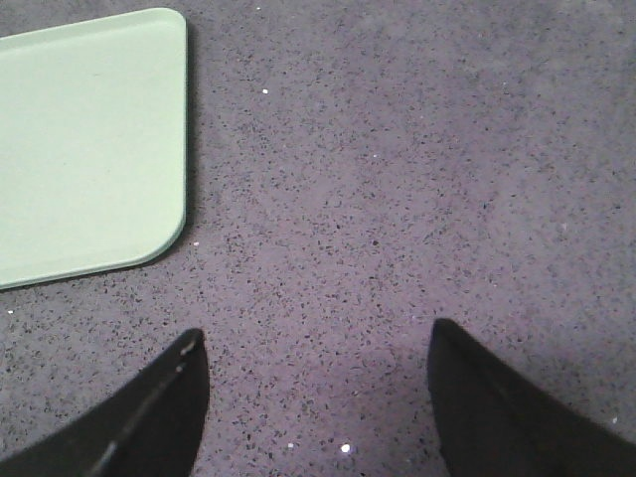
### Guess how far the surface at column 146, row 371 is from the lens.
9.2 cm

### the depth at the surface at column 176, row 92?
40.1 cm

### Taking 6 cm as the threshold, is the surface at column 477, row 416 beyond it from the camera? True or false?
true

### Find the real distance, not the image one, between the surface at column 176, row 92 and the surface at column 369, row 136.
16.5 cm

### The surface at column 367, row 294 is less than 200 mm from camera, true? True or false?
false

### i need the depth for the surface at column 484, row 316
27.5 cm

